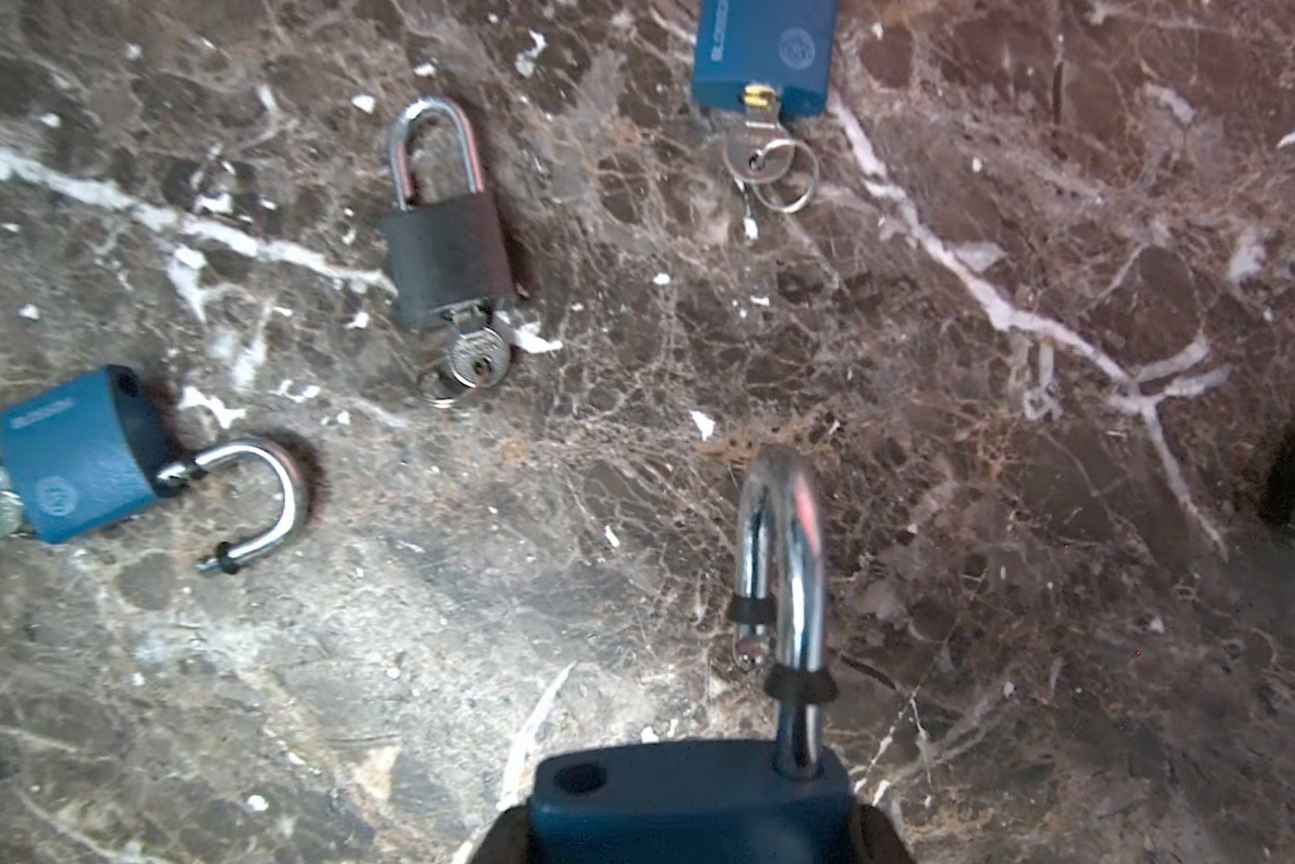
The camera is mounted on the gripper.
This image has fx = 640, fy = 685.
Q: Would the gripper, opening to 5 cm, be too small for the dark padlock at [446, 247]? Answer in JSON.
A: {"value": false}
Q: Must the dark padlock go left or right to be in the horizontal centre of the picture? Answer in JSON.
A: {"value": "right"}
